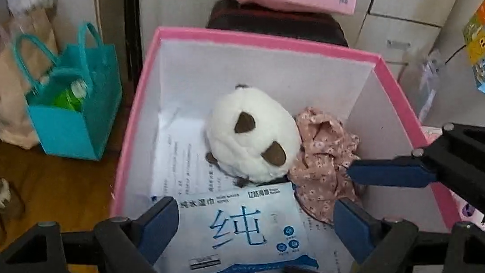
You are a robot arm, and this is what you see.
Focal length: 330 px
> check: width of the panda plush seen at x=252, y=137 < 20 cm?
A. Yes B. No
A.
